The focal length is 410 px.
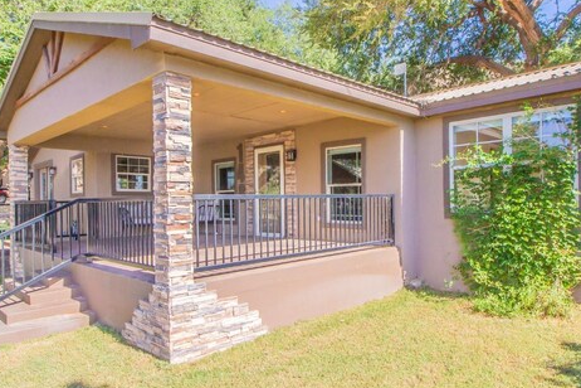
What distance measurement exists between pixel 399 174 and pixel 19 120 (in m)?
7.73

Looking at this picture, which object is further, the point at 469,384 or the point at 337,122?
the point at 337,122

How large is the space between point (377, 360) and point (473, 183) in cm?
354

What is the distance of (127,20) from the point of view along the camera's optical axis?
4.33 meters

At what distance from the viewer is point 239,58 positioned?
15.4 ft

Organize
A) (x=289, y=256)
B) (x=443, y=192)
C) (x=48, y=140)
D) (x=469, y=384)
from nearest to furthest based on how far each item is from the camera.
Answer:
(x=469, y=384), (x=289, y=256), (x=443, y=192), (x=48, y=140)

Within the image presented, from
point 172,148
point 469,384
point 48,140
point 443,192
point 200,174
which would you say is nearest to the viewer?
point 469,384

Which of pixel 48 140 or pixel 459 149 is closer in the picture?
pixel 459 149

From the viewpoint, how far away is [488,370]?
394 centimetres

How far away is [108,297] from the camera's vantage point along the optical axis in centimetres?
574

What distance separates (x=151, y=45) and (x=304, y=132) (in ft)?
16.1

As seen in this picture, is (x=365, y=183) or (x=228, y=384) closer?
(x=228, y=384)

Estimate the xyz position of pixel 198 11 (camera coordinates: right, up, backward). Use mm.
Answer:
(-4895, 9756, -22115)

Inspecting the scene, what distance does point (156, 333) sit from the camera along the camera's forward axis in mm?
4659

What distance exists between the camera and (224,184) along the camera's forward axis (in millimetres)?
11098

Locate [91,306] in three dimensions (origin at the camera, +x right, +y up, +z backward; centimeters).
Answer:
(-281, -159, -619)

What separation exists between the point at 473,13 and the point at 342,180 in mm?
10931

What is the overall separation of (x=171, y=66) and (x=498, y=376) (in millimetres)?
4497

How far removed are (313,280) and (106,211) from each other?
3.17 metres

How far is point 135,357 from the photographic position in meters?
4.76

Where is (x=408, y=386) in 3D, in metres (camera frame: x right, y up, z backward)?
(1.08, -1.75, -3.76)

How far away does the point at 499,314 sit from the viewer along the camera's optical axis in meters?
5.52

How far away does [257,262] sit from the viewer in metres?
5.52
